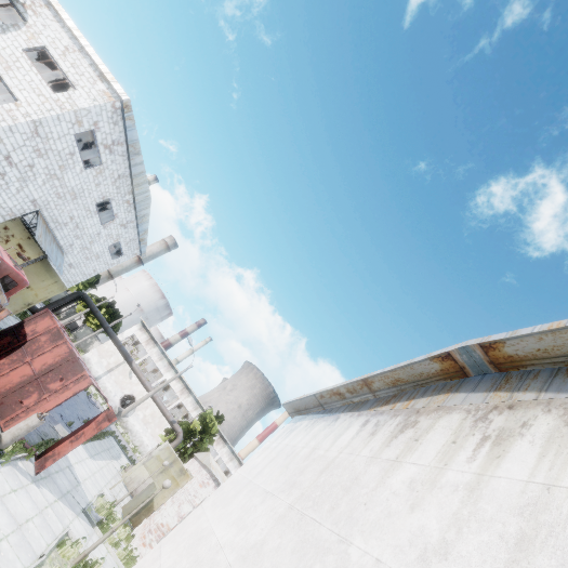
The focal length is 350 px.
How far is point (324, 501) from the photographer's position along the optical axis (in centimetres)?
583

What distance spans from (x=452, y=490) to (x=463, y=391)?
228 centimetres

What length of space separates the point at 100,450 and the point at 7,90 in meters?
23.7

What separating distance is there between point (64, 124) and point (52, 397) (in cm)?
1291

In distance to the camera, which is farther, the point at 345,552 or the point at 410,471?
the point at 410,471

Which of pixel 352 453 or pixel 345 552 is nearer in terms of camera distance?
pixel 345 552

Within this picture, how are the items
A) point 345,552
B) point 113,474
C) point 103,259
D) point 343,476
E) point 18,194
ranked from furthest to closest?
1. point 103,259
2. point 113,474
3. point 18,194
4. point 343,476
5. point 345,552

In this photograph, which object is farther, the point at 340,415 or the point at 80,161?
the point at 80,161

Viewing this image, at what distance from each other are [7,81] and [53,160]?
3681 millimetres

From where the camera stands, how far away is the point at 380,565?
3745 mm

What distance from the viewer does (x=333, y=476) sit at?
252 inches

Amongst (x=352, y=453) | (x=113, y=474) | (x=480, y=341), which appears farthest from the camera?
(x=113, y=474)

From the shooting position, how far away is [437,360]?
6.54 metres

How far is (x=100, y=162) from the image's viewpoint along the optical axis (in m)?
21.5

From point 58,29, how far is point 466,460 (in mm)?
25325

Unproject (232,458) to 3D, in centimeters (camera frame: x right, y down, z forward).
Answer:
(-735, 2552, 5099)

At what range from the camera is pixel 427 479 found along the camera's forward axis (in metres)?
4.44

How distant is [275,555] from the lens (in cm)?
540

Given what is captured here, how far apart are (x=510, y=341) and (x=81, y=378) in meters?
15.4

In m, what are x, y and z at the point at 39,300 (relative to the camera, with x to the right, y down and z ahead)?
(-17.69, 1.22, 26.53)

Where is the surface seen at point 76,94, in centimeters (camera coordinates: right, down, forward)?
(-1008, -926, 1778)

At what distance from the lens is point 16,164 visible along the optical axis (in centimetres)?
1818

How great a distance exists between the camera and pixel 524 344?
4.87 m
